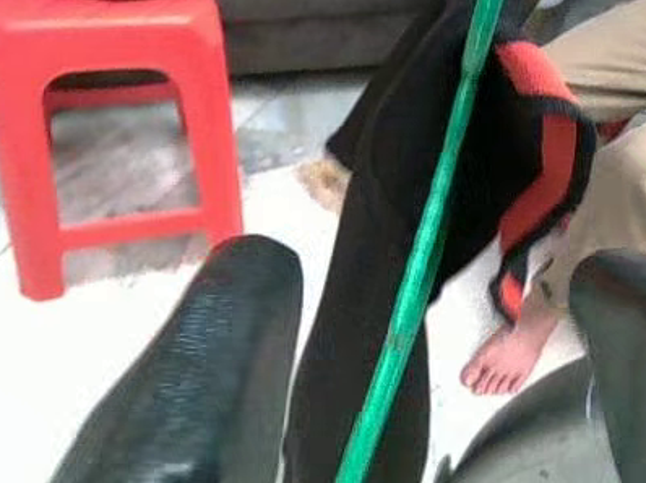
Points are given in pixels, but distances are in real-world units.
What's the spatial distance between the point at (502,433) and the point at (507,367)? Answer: It's about 59.2 centimetres.
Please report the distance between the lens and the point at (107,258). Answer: 103.3 centimetres or so.
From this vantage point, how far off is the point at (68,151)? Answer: Roughly 116.5 centimetres.
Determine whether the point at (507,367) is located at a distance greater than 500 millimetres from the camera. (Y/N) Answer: Y
